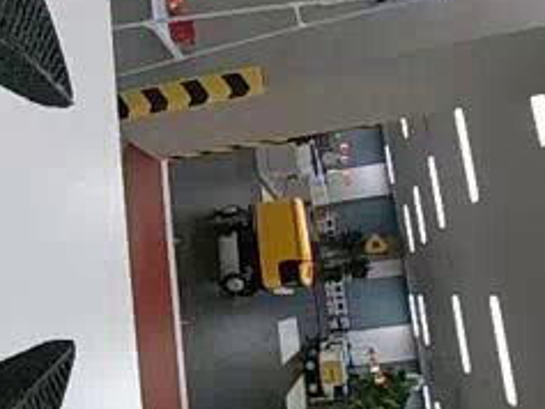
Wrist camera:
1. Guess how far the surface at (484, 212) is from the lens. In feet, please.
19.5
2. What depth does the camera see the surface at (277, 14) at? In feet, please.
7.3
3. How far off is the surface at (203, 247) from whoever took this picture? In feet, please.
12.6
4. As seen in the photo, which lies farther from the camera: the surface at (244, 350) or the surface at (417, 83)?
surface at (244, 350)
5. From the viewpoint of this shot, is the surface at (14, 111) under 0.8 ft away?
No.
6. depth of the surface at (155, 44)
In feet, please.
7.3
